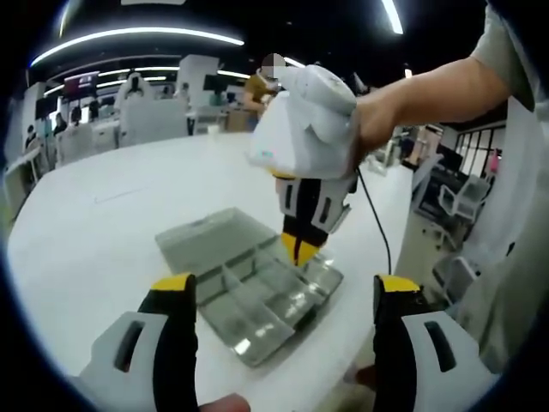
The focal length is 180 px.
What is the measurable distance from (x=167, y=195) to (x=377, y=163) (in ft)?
3.491

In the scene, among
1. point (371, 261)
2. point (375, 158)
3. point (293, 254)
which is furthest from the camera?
point (375, 158)

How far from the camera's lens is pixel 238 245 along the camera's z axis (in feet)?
0.906

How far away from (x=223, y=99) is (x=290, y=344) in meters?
4.231

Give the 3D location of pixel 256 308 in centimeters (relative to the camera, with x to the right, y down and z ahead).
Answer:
(-2.9, 12.3, 18.0)

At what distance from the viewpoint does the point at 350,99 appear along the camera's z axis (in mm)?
82

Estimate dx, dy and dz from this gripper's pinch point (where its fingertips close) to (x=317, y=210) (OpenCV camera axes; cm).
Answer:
(3.6, -4.0, 4.9)

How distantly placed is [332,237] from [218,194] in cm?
29.0

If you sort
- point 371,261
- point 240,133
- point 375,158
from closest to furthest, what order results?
point 371,261 < point 375,158 < point 240,133

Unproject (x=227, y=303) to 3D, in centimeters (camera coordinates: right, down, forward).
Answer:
(-7.1, 13.4, 20.2)

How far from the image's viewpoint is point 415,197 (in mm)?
2452

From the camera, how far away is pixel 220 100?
3.383 m

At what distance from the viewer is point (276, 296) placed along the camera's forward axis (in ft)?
0.739

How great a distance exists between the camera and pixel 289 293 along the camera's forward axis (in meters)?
0.233

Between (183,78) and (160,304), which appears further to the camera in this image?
(183,78)

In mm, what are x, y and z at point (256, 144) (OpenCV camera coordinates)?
(-17, -36, 115)

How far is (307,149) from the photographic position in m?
0.103

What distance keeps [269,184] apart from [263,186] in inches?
1.21

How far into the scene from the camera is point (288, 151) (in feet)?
0.343

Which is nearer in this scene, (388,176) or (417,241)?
(388,176)

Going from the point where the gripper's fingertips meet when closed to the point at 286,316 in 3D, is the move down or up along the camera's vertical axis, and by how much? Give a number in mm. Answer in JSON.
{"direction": "down", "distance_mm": 99}

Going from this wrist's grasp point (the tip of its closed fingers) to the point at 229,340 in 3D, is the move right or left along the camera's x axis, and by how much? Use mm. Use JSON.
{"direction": "left", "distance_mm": 58}

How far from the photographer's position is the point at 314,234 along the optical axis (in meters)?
0.184

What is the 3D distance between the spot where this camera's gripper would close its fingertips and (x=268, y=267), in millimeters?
155

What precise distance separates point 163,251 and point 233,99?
4693 mm

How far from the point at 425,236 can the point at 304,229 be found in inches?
100.07
